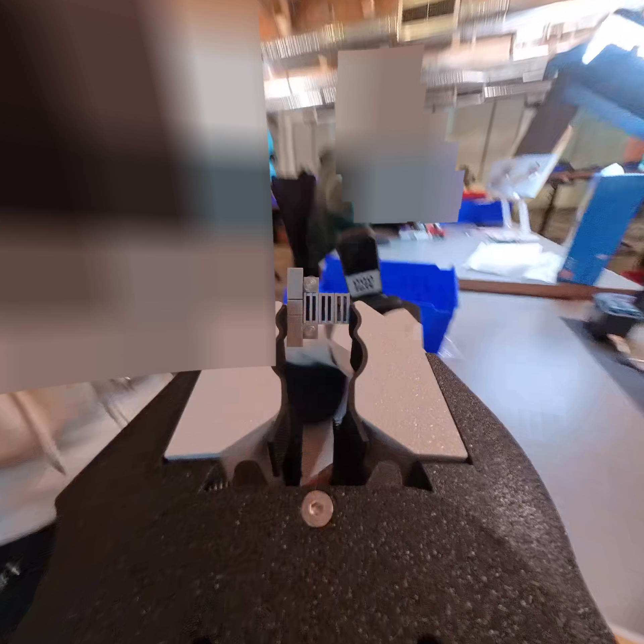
Quick check: how far is the spot at pixel (x=327, y=307) from the spot at pixel (x=622, y=260)? (in mm)
Answer: roughly 5030 millimeters
Please tell me the depth of the spot at pixel (x=405, y=9) as seen from the camera. (in mm)
Answer: roughly 3266 millimeters
From where this photo was taken, how far away is the spot at pixel (x=10, y=501)? (in mm)
Answer: roughly 280 millimeters
Estimate the true distance between the spot at pixel (x=121, y=388) and the spot at pixel (x=302, y=57). (in mm)
Answer: roughly 5343 millimeters
